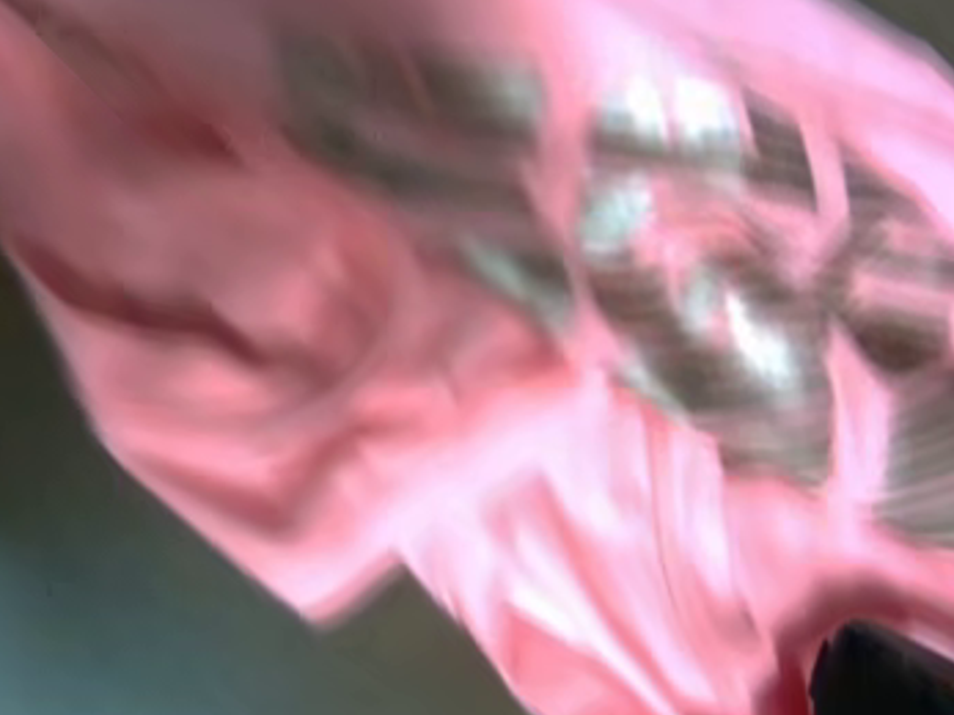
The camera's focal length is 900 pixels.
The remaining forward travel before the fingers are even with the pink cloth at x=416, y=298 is 5.0in.
